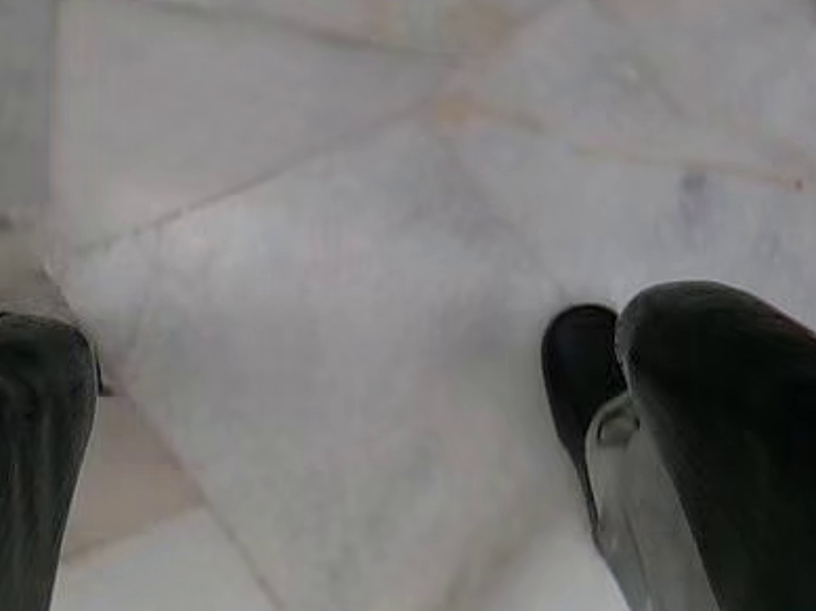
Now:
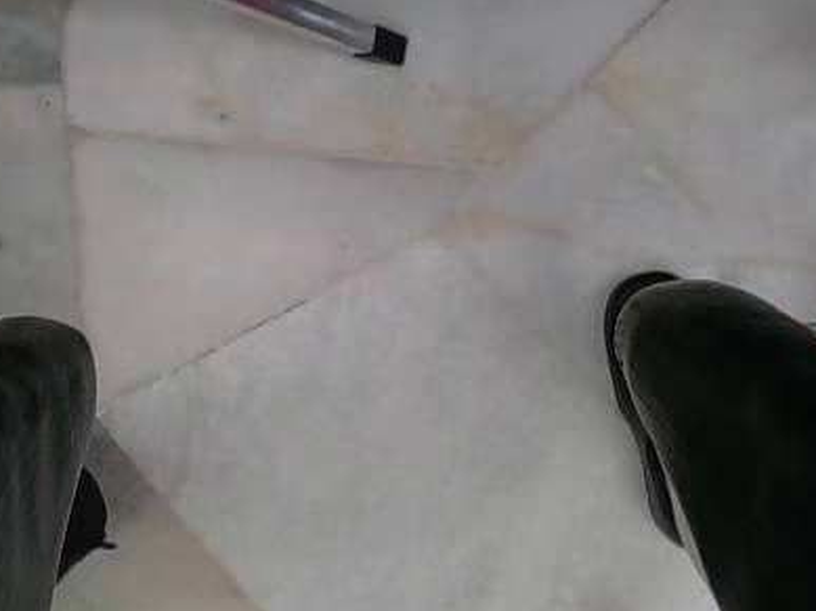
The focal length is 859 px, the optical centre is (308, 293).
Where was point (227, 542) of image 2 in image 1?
[170, 411]
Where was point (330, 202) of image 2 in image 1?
[312, 76]
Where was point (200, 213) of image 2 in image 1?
[181, 76]
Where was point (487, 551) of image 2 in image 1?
[432, 435]
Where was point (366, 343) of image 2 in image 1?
[333, 218]
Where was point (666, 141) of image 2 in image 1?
[646, 45]
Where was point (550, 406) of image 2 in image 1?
[509, 294]
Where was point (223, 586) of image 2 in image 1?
[160, 456]
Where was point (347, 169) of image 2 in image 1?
[333, 44]
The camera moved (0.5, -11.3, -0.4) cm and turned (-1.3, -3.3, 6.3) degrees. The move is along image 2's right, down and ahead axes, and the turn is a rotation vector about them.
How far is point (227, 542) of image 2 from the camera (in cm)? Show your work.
Same point in image 1: (170, 411)
Lens distortion: small
With the camera's turn undone = (170, 411) rotated by (1.3, 3.3, -6.3) degrees = (233, 402)
Disparity in y = 402 - 542 = -140 px
Pixels from centre = 402 - 293 = 109 px
Depth = (focal length × move down - pixels from centre × move ahead) / disparity = (859 × (-11.3) - 109 × (-0.4)) / (-140) = (-9706.7 - (-43.6)) / (-140) = -9663.1 / (-140) = 69.0 cm
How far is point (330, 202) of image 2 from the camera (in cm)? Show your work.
Same point in image 1: (312, 76)
Lens distortion: small
With the camera's turn undone = (312, 76) rotated by (1.3, 3.3, -6.3) degrees = (337, 53)
Disparity in y = 53 - 202 = -149 px
Pixels from centre = 53 - 293 = -240 px
Depth = (focal length × move down - pixels from centre × move ahead) / disparity = (859 × (-11.3) - (-240) × (-0.4)) / (-149) = (-9706.7 - 96) / (-149) = -9802.7 / (-149) = 65.8 cm
